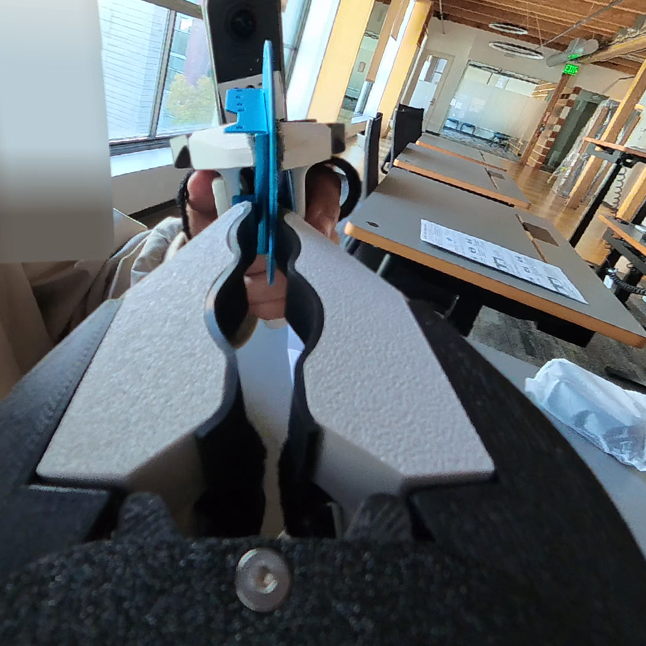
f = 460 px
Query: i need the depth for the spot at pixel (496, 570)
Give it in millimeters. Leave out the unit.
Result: 60
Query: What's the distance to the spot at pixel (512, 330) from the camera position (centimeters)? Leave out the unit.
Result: 297.0
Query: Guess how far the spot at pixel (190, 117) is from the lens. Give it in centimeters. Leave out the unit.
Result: 317.2
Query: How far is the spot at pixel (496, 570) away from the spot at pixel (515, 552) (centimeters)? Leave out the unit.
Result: 0.4
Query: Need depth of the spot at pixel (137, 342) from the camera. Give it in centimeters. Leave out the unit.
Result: 8.3
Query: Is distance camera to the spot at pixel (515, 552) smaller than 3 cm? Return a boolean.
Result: False
